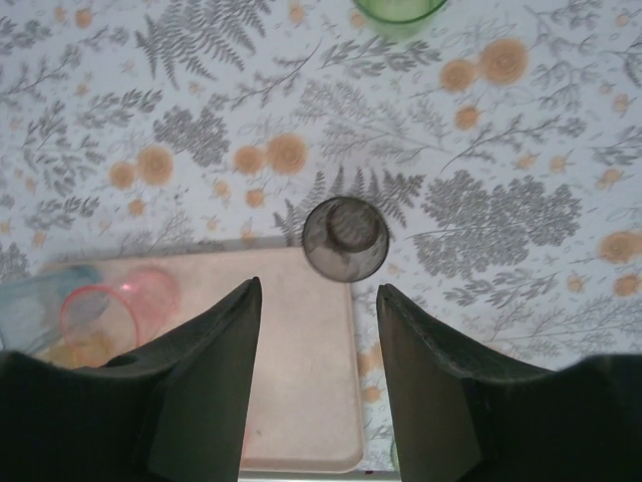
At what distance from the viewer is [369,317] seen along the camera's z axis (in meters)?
0.419

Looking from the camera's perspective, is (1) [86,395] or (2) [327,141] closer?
(1) [86,395]

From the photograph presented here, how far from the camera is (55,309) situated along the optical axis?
0.392 meters

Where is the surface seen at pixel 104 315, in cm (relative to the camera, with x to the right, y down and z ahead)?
(-23.1, 8.1, 41.5)

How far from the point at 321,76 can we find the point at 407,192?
139mm

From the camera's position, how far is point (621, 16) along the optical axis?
0.329m

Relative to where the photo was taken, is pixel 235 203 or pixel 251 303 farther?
pixel 235 203

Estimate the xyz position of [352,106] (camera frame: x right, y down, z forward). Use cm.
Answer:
(2.8, -12.7, 37.8)

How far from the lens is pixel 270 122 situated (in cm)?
39.4

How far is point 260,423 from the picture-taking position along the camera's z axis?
18.38 inches

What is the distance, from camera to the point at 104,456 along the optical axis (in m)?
0.049

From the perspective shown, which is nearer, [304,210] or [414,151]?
[414,151]

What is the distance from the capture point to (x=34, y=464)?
0.038 meters

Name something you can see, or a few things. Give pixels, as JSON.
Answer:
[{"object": "green glass", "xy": [396, 15]}]

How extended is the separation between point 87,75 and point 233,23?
0.171 m

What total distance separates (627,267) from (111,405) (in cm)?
44.7

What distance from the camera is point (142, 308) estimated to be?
381 mm

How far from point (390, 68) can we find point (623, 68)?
198 millimetres
